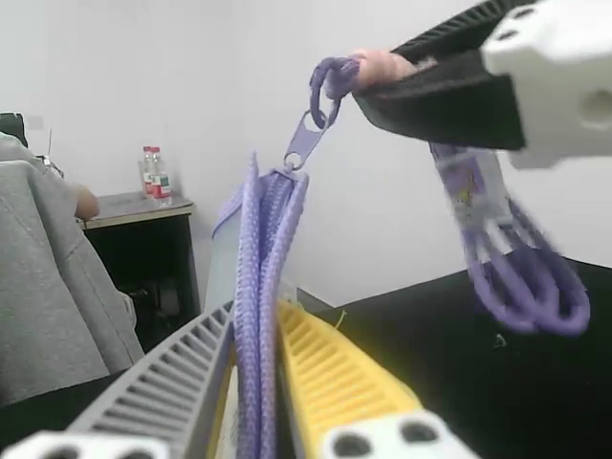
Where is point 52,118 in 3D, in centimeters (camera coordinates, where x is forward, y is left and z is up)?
(169.0, 93.8, 40.7)

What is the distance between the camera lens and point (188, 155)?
181.1cm

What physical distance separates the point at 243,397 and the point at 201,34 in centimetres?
171.4

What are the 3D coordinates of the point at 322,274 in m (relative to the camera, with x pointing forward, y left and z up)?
(1.341, -0.086, -0.159)

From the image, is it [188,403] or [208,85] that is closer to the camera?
[188,403]

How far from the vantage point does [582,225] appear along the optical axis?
0.666 meters

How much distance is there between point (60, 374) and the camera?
51.0cm

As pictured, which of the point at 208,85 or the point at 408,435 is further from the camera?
the point at 208,85

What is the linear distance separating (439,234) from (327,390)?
87.1cm

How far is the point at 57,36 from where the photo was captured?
165.0 centimetres

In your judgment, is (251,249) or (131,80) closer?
(251,249)

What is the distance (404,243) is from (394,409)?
3.131 feet

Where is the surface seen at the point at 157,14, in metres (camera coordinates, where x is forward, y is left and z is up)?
(1.765, 0.555, 0.842)

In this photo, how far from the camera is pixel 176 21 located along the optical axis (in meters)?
1.690

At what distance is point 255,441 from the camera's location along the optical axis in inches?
3.99

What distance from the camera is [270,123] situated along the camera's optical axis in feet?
4.579

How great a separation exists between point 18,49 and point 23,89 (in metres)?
0.145

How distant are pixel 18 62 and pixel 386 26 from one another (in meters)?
1.432

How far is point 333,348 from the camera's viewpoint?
0.101 metres

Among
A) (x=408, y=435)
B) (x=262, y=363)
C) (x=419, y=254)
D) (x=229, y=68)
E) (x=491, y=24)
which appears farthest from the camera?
(x=229, y=68)

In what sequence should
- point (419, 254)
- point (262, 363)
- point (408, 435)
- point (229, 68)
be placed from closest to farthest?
point (408, 435), point (262, 363), point (419, 254), point (229, 68)

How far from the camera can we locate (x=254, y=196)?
0.430ft
